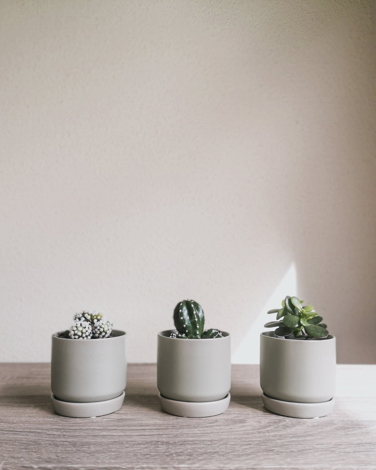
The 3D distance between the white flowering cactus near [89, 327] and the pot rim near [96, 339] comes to 21 millimetres.
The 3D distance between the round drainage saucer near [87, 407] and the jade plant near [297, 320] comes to 268 millimetres.
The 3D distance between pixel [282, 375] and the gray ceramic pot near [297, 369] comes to 20 millimetres.
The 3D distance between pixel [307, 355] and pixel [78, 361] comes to 267 millimetres.
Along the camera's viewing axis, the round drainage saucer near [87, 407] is 631 millimetres out.
